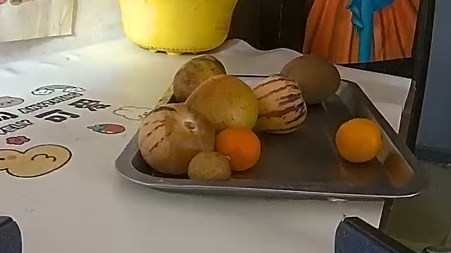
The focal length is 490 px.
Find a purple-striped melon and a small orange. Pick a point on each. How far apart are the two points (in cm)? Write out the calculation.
Purple-striped melon: at (176, 139), depth ≈ 30.5 cm
Small orange: at (238, 148), depth ≈ 32.2 cm
Offset in the image plane ≈ 4.1 cm
Depth offset = 32.2 - 30.5 = 1.7 cm
Distance = √(offset in the image plane² + depth offset²) = √(4.1² + 1.7²) = 4.4 cm
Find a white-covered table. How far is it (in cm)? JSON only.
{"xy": [56, 242], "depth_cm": 23.6}
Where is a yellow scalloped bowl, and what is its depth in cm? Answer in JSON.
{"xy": [179, 21], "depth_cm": 68.6}
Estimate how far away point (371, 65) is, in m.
1.306
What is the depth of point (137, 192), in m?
0.293
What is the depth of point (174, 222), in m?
0.263
